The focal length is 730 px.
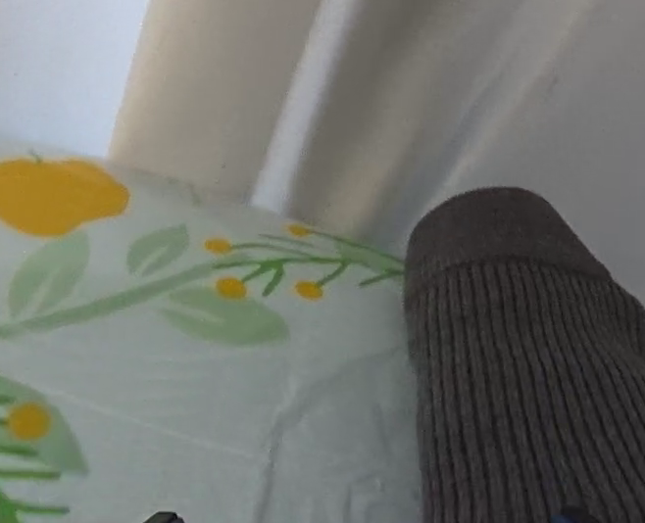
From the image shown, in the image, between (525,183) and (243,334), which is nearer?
(243,334)

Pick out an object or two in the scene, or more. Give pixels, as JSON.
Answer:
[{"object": "dark grey sock", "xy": [560, 387]}]

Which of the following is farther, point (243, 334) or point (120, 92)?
point (120, 92)

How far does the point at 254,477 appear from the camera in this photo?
214mm

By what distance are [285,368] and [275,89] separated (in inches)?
4.70

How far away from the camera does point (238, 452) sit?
0.219m

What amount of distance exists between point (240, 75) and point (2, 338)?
14.0 centimetres

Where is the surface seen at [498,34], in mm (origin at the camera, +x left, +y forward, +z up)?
(-72, 292, 96)

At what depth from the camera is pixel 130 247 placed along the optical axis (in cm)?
27.1

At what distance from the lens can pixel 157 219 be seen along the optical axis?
289 mm

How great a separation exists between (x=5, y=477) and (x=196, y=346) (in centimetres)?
8.0

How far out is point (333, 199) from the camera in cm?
34.0

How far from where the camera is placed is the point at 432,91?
0.309 meters

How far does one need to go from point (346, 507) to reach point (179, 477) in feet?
0.169

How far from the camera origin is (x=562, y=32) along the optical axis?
0.287 metres

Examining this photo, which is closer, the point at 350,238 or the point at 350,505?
the point at 350,505

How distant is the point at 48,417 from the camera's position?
208 millimetres

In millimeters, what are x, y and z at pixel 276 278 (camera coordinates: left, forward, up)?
(17, 278, -6)
